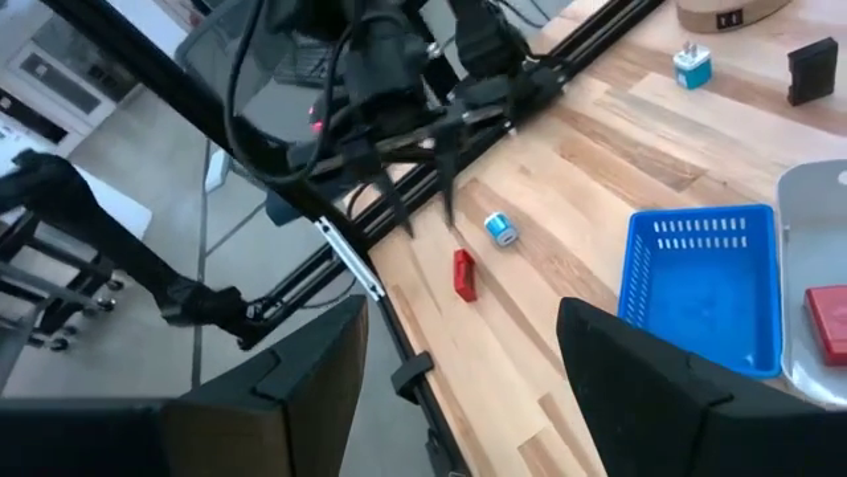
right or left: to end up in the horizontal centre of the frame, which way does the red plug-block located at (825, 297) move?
Left.
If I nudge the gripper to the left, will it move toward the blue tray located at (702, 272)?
Nope.
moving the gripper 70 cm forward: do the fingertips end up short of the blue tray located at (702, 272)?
Nope.
